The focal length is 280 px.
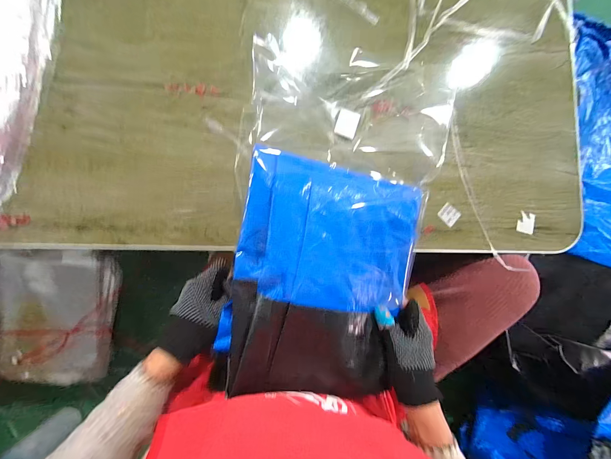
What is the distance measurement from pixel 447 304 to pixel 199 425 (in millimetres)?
373

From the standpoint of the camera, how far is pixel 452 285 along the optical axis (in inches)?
17.37

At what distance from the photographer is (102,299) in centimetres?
73.4

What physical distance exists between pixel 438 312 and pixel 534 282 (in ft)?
0.49

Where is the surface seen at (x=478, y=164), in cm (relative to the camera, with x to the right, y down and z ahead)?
(27.3, -10.2, 43.7)

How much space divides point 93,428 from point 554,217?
67.0 centimetres

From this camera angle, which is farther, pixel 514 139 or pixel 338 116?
pixel 514 139

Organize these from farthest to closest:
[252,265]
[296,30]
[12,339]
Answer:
[12,339], [296,30], [252,265]

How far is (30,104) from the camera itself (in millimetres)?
349

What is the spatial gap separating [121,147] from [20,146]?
11.3 centimetres

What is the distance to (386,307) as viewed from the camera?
1.155 ft

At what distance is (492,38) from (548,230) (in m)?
0.33

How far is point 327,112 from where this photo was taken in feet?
1.33

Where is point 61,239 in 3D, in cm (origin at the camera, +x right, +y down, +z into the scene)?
(-30.4, 1.2, 34.5)

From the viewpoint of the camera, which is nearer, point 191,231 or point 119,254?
point 191,231

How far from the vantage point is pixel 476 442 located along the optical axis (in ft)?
2.40

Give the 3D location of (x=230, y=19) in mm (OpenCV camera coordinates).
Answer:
(-108, -300, 397)

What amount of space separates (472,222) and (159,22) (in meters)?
0.53

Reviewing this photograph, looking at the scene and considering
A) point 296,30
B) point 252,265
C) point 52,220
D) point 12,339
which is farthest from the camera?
point 12,339

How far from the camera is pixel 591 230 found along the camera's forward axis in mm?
614

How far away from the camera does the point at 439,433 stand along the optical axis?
0.32m

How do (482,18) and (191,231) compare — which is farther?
(482,18)

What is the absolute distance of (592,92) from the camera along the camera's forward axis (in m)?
0.64
